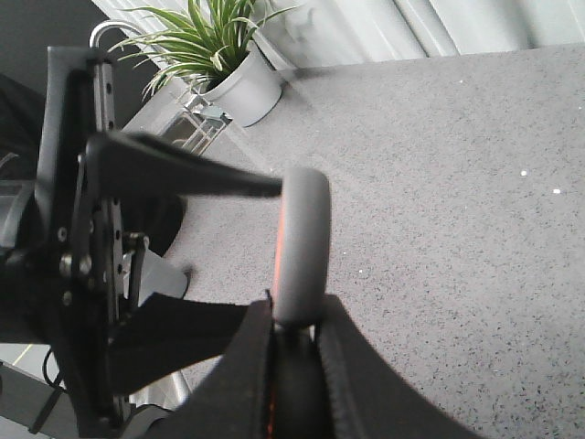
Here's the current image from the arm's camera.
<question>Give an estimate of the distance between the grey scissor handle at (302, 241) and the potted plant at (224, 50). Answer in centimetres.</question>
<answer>99.7 cm</answer>
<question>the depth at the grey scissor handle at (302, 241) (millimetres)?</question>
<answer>94 mm</answer>
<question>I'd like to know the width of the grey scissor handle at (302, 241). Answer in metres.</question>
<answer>0.011 m</answer>
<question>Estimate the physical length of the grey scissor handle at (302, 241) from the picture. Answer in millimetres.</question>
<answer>35 mm</answer>
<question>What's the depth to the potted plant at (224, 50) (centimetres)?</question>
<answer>100.8 cm</answer>
